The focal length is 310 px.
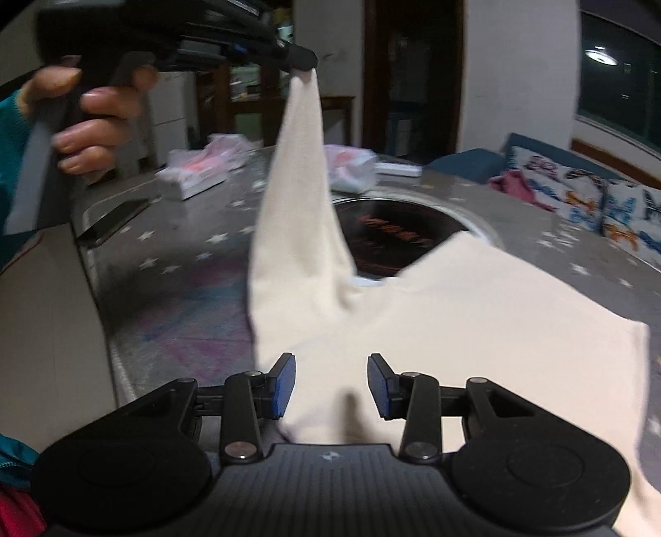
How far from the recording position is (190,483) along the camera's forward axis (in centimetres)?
4.3

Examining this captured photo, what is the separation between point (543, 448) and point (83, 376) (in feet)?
0.988

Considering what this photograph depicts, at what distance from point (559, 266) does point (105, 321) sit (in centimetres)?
54.8

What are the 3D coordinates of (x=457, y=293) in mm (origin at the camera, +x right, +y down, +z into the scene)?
(119, 7, 271)

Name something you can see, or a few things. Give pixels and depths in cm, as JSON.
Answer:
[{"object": "round dark inset plate", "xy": [396, 239], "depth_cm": 38.4}, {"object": "grey star-patterned desk", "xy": [186, 247], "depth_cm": 36.2}, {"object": "cream-white cotton garment", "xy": [474, 322], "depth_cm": 23.6}]

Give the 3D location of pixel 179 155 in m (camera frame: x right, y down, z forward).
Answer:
(-0.276, -0.239, 0.478)

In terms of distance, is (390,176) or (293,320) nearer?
(293,320)

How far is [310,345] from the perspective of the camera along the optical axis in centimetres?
21.9

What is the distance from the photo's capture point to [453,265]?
0.314 meters

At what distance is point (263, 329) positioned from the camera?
0.232 metres

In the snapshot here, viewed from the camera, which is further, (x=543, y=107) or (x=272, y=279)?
(x=543, y=107)

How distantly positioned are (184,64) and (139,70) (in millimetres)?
62

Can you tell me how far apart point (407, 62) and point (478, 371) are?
440.1 cm

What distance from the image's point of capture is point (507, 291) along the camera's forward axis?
0.893 feet

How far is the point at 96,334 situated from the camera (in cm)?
23.3

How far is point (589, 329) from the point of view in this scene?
0.740ft

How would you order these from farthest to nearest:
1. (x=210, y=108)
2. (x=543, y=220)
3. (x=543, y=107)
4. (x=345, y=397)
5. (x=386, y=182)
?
(x=210, y=108), (x=543, y=107), (x=386, y=182), (x=543, y=220), (x=345, y=397)

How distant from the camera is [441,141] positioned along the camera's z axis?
342.4 cm
